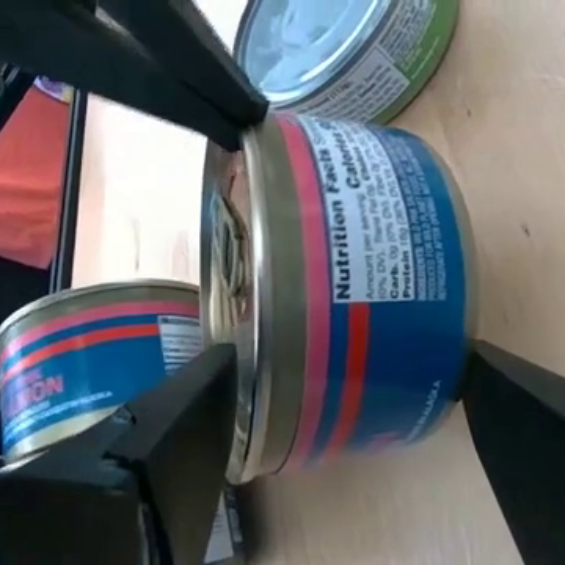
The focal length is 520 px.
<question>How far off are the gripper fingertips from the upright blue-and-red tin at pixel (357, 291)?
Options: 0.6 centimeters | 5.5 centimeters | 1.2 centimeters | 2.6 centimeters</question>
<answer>2.6 centimeters</answer>
